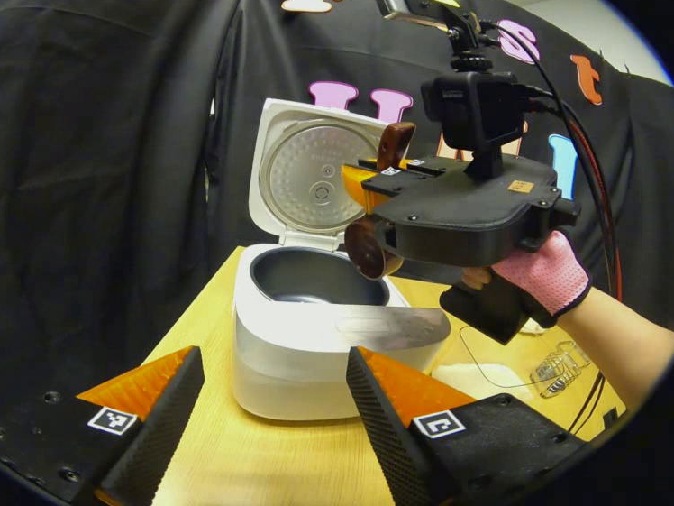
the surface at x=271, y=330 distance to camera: 220 mm
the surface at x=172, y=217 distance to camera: 685 mm
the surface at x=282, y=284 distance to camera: 462 mm
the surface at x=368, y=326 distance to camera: 259 mm
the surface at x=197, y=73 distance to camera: 565 mm
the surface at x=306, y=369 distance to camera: 230 mm
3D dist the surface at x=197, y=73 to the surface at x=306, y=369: 812 mm
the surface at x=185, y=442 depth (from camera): 221 mm
